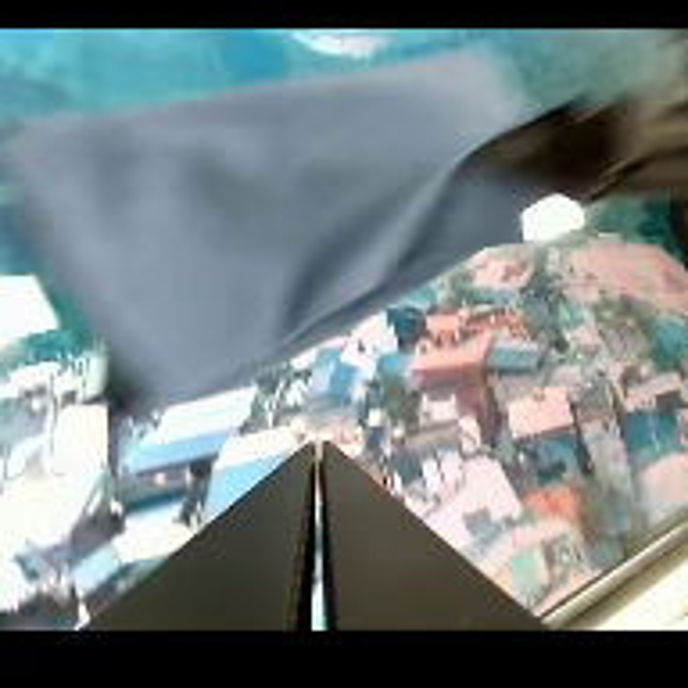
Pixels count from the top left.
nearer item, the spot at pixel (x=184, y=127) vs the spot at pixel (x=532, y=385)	the spot at pixel (x=184, y=127)
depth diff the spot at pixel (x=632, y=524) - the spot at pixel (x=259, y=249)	21.0 centimetres
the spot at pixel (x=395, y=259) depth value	70.0 centimetres
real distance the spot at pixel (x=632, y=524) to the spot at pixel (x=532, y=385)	17.9 centimetres
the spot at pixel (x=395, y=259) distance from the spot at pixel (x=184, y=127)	20.2 centimetres
